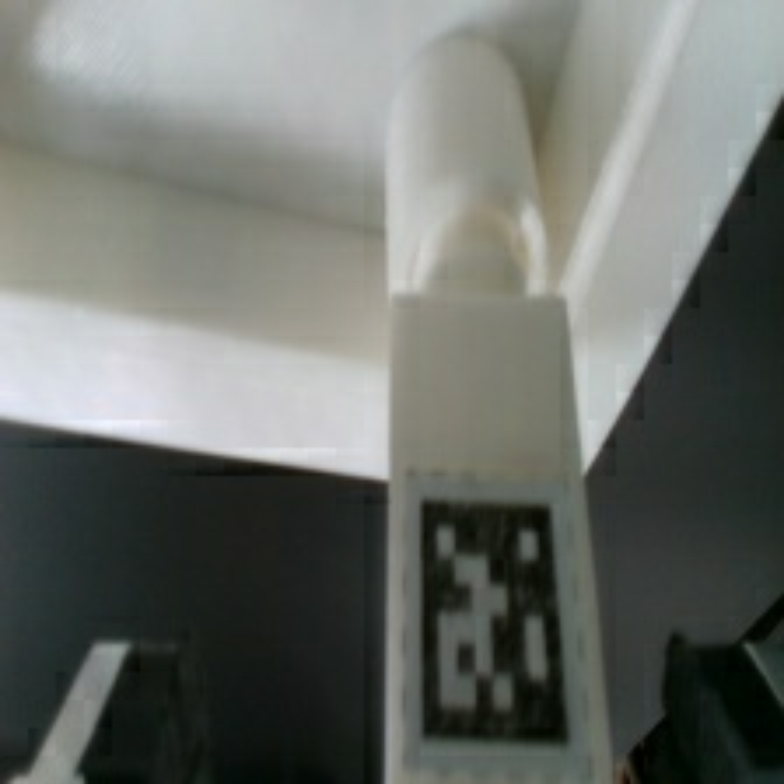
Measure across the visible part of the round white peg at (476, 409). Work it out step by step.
Real span: about 2.9 cm
Endpoints: (393, 409), (572, 409)
Span in pixels = 572 - 393 = 179 px
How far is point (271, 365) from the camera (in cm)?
12.5
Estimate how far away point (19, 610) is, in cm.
23.7
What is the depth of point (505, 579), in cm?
8.2
